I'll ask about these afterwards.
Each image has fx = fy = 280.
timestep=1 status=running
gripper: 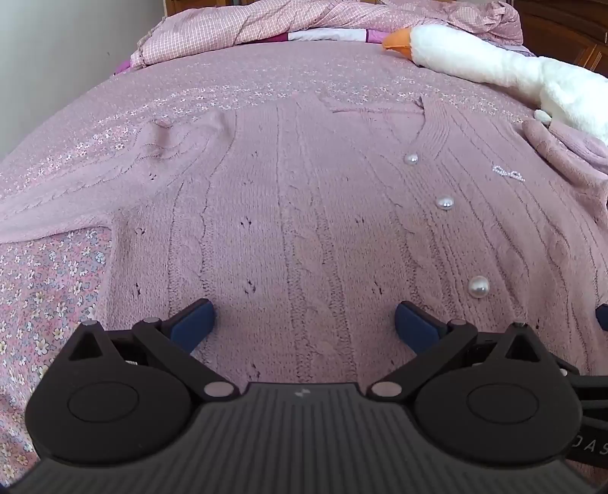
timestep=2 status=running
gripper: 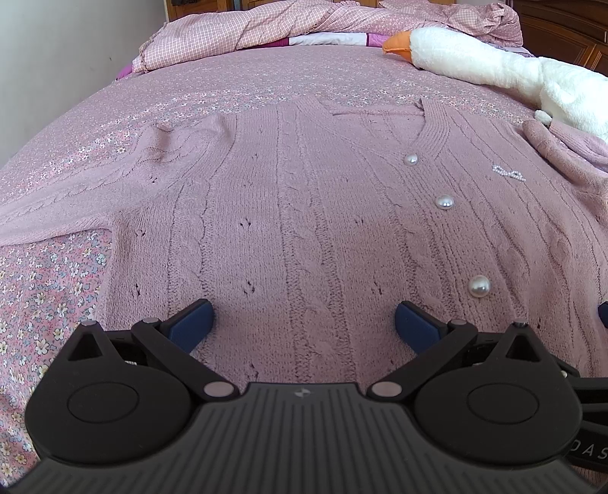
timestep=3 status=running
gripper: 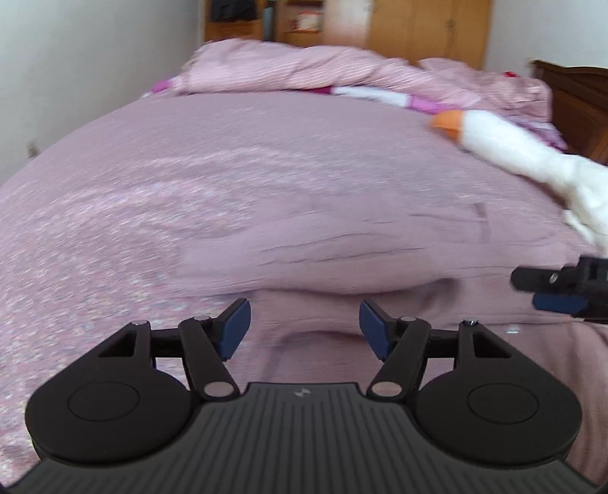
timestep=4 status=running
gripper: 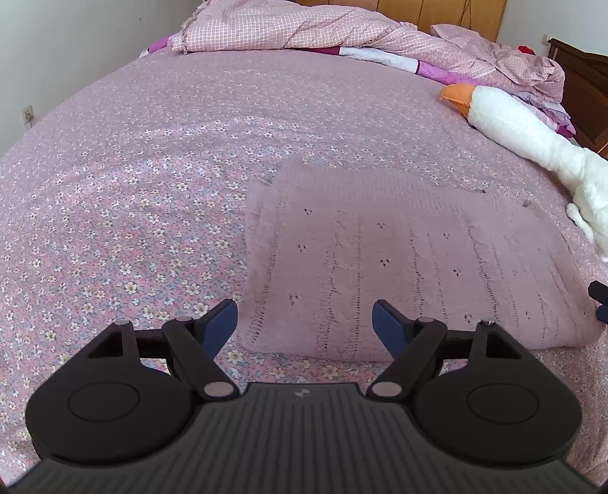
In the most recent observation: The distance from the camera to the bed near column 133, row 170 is 12.0 inches.
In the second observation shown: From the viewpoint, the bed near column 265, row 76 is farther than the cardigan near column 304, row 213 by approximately 11.8 inches.
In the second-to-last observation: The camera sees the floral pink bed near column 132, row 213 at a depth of 11.7 inches.
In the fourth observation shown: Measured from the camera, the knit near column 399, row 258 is 10.2 inches away.
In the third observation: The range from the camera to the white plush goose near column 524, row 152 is 18.8 inches.
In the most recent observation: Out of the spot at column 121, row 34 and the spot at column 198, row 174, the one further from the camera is the spot at column 121, row 34.
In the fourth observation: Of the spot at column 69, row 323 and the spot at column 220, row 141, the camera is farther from the spot at column 220, row 141.
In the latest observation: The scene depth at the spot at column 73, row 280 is 7.9 inches.
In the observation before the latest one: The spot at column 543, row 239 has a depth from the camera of 12.9 inches.
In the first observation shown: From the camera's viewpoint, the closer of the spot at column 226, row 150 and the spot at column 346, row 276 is the spot at column 346, row 276.
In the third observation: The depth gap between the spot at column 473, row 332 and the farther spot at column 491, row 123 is 17.1 inches.
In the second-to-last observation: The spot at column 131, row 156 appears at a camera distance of 16.5 inches.
